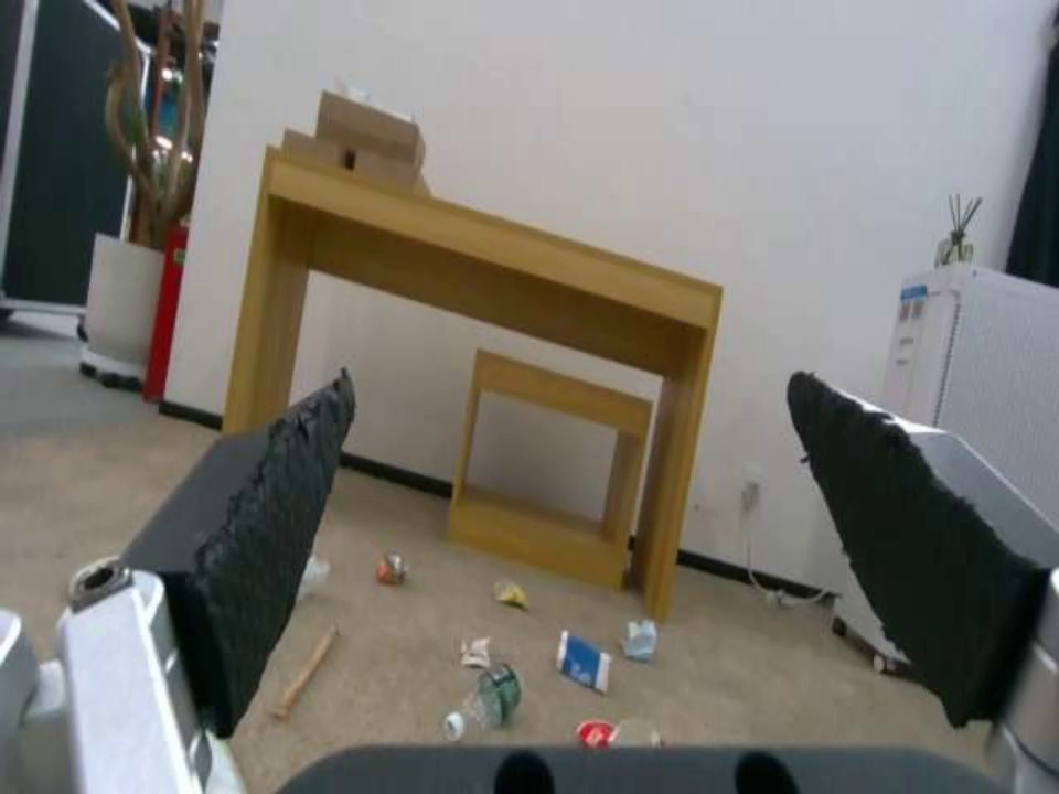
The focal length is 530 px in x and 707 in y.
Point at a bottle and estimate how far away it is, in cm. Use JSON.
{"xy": [494, 698], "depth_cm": 95.3}
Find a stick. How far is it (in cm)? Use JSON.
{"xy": [325, 643], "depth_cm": 100.4}
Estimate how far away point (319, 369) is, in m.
2.193
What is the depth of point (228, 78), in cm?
212.2
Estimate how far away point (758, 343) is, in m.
2.254
